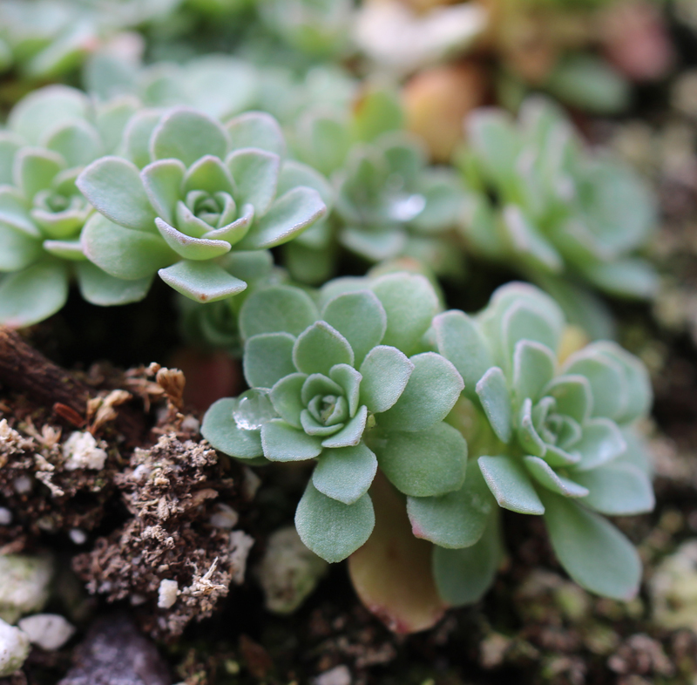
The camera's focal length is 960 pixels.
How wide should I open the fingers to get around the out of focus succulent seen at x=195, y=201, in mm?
27
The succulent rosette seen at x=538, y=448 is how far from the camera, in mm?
109
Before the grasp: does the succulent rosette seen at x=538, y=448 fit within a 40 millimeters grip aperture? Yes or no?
Yes.
